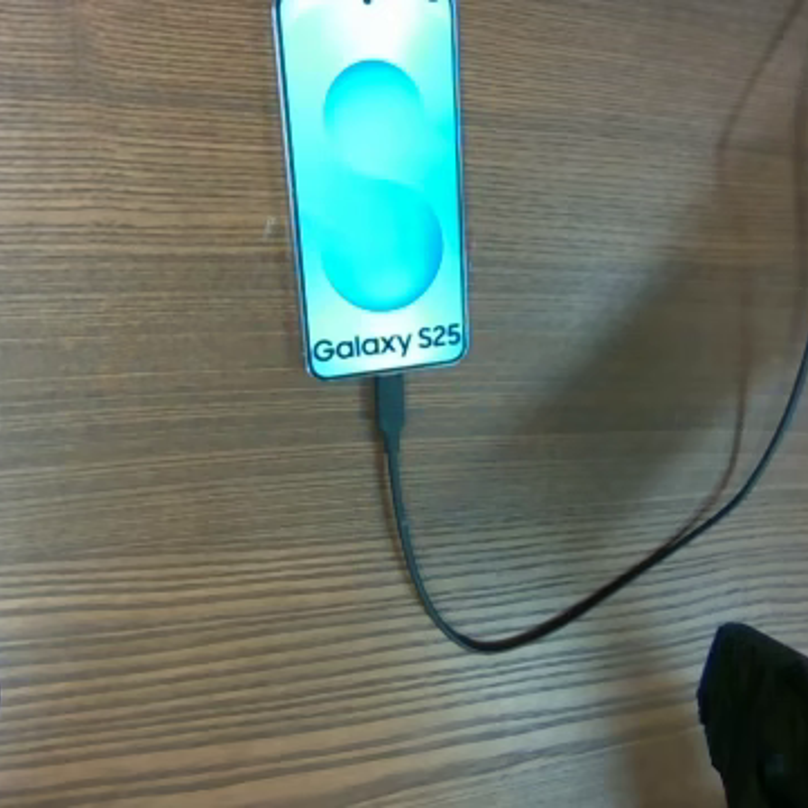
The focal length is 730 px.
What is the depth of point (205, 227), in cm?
27.6
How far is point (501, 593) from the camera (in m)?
0.356
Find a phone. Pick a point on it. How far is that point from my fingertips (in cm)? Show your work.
Where the fingertips would meet: at (346, 663), depth ≈ 9.5 cm
Phone: at (364, 48), depth ≈ 27.1 cm
Forward = object depth - fingertip depth = 27.1 - 9.5 = 17.6 cm
Right of the fingertips ≈ 0.5 cm
Down from the fingertips ≈ -16.8 cm
Straight-line distance = sqrt(forward^2 + right^2 + down^2) = sqrt(17.6^2 + 0.5^2 + (-16.8)^2) = 24.3 cm
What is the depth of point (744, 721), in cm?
8.6
